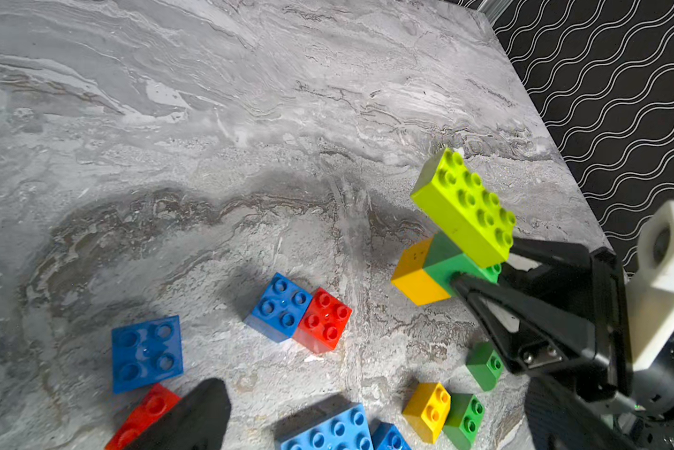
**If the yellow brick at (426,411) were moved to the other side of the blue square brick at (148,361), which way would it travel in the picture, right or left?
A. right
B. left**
B

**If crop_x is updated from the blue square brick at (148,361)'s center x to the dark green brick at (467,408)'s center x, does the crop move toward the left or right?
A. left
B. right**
B

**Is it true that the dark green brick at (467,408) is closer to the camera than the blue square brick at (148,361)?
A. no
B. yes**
A

